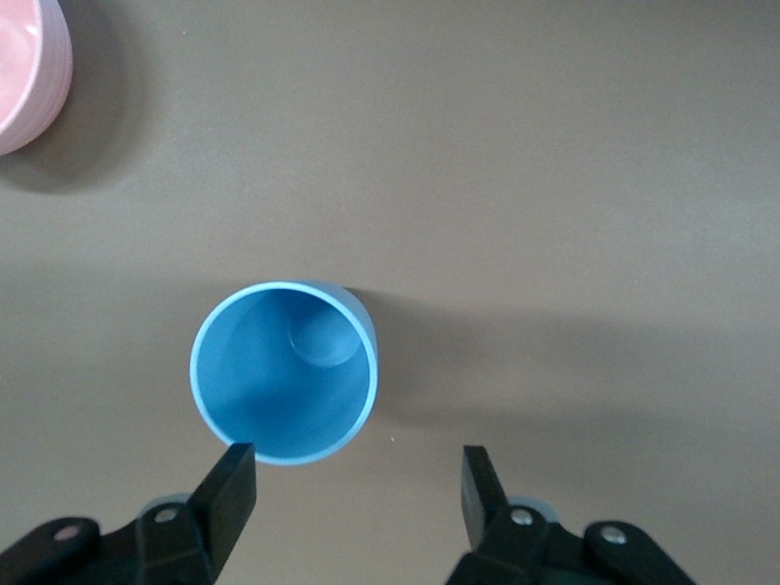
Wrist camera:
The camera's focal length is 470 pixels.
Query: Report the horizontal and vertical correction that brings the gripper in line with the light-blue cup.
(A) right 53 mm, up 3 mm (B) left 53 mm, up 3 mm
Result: (B)
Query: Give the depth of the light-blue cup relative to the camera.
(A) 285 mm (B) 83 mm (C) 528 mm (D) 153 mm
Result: (A)
